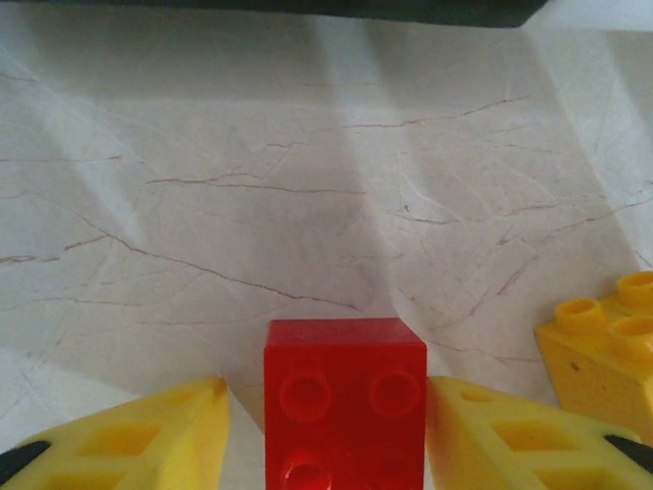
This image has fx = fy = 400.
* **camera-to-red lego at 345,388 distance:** 0.075 m
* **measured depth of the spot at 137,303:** 0.091 m
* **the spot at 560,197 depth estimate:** 0.096 m
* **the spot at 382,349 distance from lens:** 0.075 m
